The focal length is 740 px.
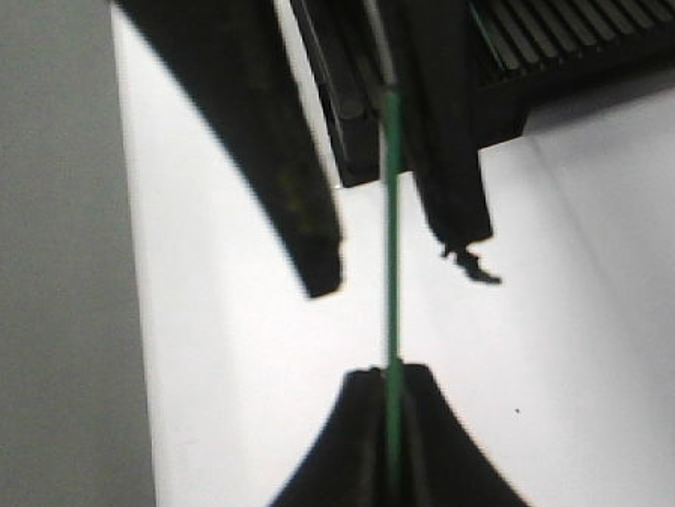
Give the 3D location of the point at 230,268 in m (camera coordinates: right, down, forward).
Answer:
(-0.049, 0.007, 0.347)

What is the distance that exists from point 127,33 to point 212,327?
21.5cm

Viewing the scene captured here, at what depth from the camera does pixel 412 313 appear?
0.318 m

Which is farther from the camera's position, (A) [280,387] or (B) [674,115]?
(B) [674,115]

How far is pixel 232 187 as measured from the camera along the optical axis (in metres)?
0.374

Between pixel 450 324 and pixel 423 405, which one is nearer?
pixel 423 405

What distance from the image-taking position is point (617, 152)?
34.4 centimetres

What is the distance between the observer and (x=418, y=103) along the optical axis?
0.317 feet

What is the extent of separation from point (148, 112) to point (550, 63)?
0.217 m

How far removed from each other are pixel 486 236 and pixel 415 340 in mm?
207

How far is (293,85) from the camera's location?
0.315 feet

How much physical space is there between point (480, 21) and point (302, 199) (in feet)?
0.947

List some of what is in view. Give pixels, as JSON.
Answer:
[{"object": "edge-on board", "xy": [393, 226]}]

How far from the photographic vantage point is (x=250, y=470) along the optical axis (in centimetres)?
29.4

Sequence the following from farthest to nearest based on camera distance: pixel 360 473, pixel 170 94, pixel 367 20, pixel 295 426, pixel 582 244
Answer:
pixel 170 94 → pixel 367 20 → pixel 582 244 → pixel 295 426 → pixel 360 473

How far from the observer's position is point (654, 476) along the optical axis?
0.869 ft

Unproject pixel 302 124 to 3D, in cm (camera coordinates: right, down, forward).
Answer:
(-0.5, -1.7, 9.7)

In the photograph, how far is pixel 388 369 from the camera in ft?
0.366
